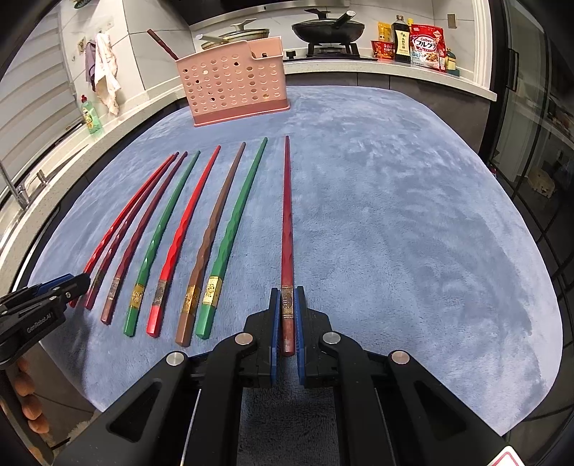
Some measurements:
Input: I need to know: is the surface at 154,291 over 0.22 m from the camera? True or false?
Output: false
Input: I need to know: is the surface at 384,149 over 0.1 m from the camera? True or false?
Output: true
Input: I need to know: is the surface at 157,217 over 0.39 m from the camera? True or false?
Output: false
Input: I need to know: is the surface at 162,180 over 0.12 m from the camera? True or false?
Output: true
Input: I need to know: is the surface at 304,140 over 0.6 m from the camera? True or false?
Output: false
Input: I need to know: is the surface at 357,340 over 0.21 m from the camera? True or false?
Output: false
